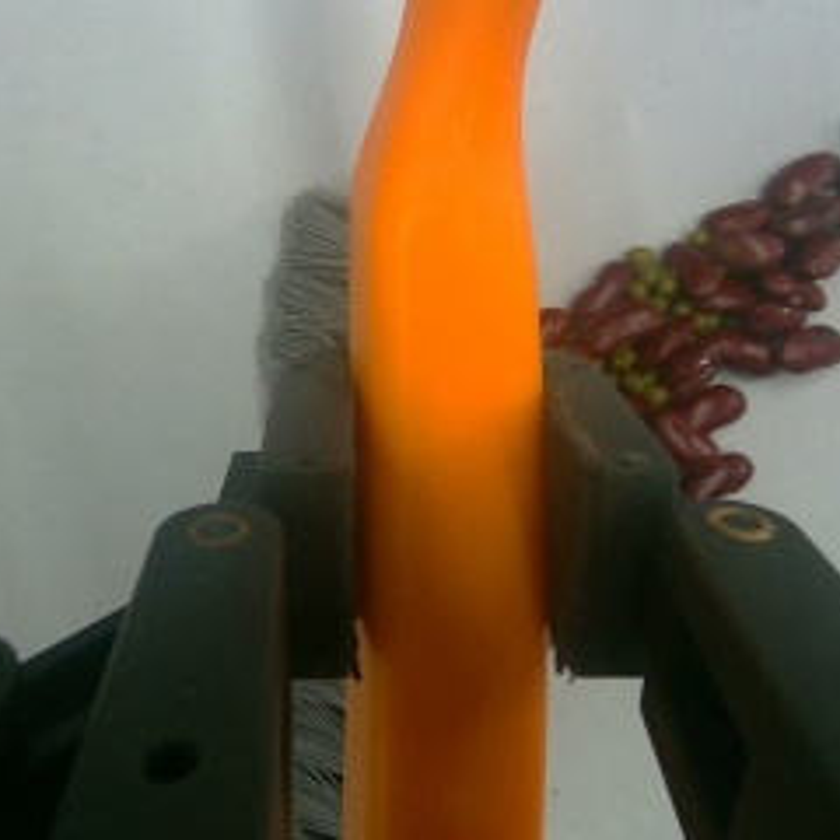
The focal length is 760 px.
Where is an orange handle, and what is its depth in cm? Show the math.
Location: (446, 701)
Endpoints: (362, 420), (540, 420)
Apparent span = 540 - 362 = 178 px
True span ≈ 2.0 cm
Distance = focal length × true span / apparent span = 760 × 2.0 / 178 = 8.5 cm
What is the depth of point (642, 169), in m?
0.156
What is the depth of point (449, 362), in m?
0.082
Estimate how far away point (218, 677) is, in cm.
5.4
